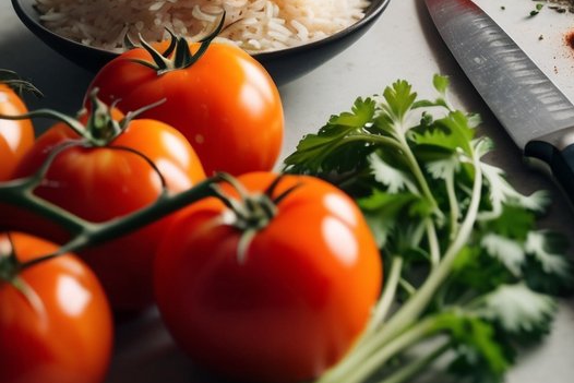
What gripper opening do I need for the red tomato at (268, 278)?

around 7.5 centimeters

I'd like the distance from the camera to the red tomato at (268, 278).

around 79.2 centimeters

